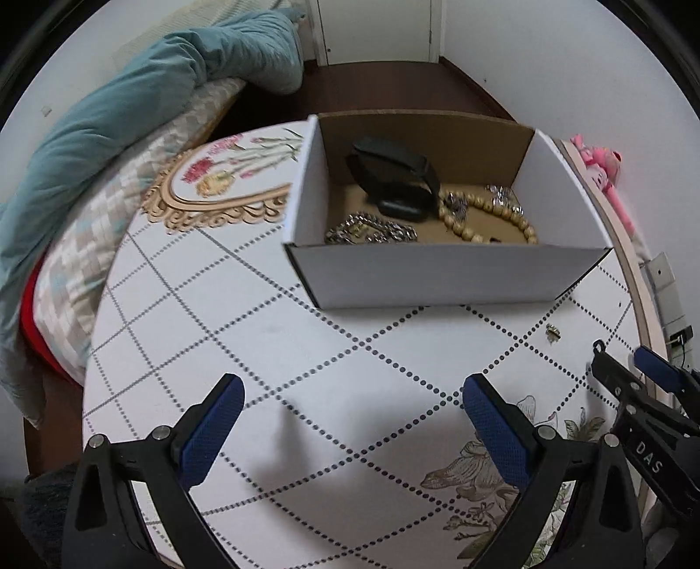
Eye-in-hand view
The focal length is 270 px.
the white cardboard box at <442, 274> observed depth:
12.9 centimetres
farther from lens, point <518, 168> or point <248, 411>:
Point <518, 168>
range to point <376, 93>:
113.8 centimetres
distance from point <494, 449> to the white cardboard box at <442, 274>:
8.5 centimetres
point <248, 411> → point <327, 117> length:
20.4 centimetres
